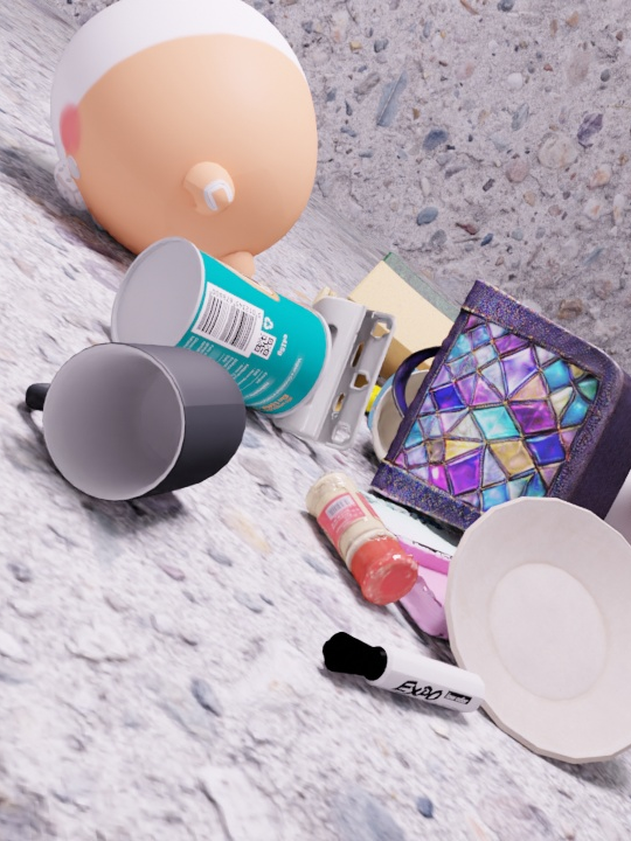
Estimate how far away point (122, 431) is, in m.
0.574
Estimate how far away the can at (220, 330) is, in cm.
84.9
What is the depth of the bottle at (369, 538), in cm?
75.3
